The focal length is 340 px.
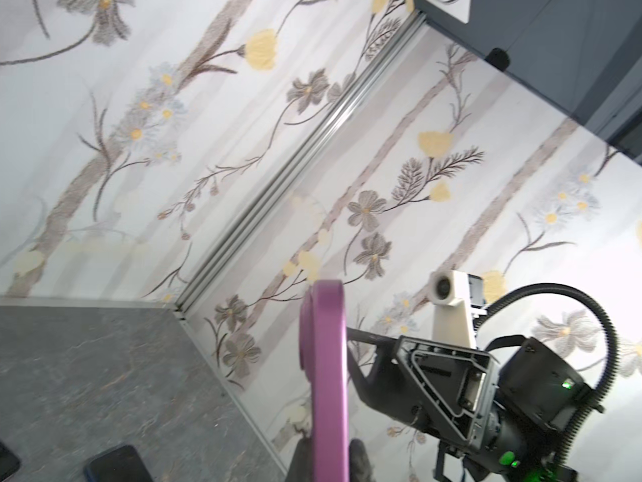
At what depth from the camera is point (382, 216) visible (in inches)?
32.33

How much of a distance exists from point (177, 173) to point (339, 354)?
698 mm

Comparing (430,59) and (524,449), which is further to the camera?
(430,59)

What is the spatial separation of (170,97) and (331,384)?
62.5 cm

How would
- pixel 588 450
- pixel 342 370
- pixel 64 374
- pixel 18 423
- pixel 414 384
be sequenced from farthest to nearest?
pixel 588 450
pixel 64 374
pixel 18 423
pixel 414 384
pixel 342 370

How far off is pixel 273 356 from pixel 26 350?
0.48 metres

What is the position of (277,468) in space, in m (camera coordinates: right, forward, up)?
(-0.089, 0.681, -0.448)

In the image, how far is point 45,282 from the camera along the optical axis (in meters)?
0.61

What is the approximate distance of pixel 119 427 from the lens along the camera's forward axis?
0.51 meters

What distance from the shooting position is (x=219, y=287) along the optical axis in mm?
928

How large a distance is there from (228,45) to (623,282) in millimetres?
859

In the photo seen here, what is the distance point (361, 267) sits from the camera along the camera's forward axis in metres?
0.82

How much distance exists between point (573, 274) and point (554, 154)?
24.6 centimetres

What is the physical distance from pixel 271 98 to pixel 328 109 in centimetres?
20.0

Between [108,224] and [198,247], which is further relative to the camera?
[198,247]

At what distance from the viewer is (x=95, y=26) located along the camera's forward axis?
45.5 centimetres

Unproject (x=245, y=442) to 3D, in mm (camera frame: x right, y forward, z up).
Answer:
(-154, 675, -390)

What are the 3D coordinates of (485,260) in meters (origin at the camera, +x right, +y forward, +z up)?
(0.368, 0.732, -0.041)

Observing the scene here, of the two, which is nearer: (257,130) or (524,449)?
(524,449)

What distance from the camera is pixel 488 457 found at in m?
0.28

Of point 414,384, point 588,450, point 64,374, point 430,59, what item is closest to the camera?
point 414,384

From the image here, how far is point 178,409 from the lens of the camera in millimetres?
619

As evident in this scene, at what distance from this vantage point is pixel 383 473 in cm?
71.8
